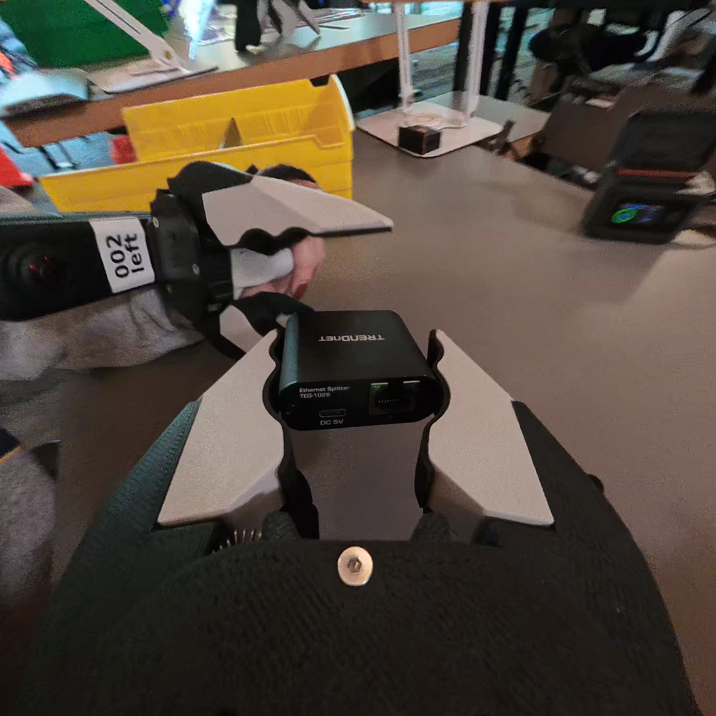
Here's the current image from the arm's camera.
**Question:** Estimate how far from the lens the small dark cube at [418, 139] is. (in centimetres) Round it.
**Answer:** 44 centimetres.

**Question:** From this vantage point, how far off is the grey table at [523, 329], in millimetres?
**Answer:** 247 millimetres.

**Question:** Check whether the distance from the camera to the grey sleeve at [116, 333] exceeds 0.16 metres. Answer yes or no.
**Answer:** Yes.

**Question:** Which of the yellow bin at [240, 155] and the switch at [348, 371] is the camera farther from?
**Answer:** The yellow bin.

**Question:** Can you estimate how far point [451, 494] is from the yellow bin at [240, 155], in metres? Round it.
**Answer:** 0.32 metres.

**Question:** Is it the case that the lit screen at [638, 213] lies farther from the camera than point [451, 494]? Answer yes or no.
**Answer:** Yes.

